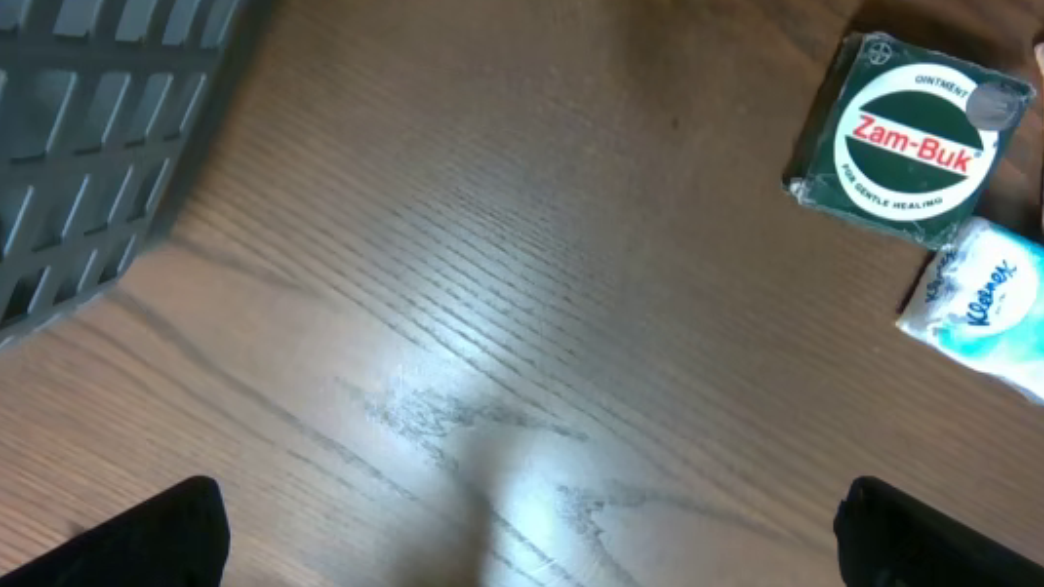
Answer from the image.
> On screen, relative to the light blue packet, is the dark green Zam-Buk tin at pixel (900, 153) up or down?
up
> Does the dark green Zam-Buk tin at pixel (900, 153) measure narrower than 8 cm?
yes
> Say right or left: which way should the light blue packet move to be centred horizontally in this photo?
left
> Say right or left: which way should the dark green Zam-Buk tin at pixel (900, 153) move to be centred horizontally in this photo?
left
